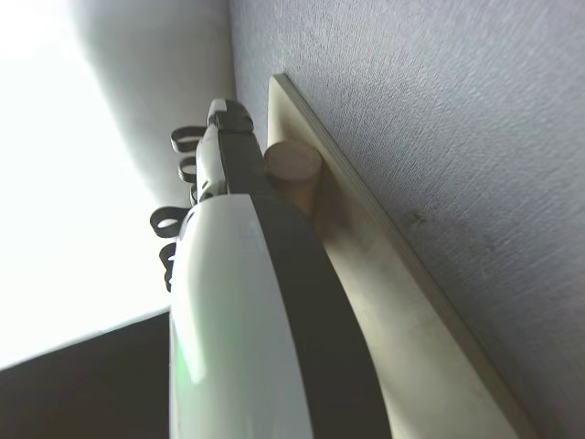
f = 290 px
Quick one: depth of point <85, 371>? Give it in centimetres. 50.6 cm.
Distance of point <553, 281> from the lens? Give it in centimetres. 6.5 cm.
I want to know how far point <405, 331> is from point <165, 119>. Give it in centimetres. 25.4 cm.
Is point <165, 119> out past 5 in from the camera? Yes.
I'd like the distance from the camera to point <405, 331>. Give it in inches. 4.7 in.
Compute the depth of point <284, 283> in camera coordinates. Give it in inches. 2.5 in.
